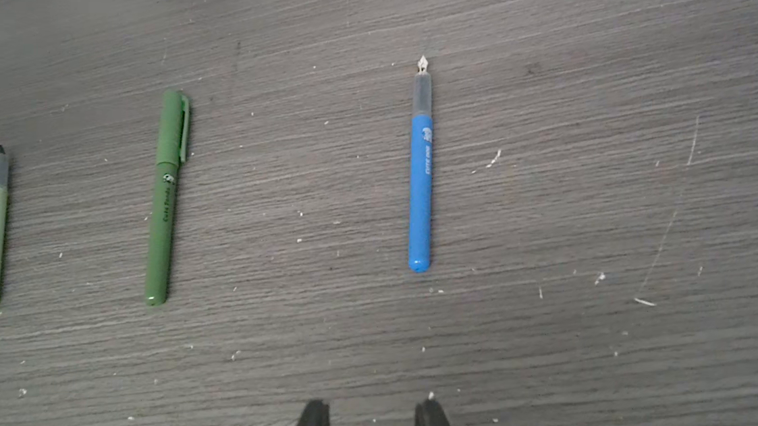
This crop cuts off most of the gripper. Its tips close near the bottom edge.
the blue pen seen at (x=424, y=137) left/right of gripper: right
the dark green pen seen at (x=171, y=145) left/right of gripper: left
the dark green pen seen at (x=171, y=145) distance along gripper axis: 7.8 inches
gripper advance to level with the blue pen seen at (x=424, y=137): 6.3 inches
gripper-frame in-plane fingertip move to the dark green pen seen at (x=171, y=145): left 4.9 inches / down 1.3 inches
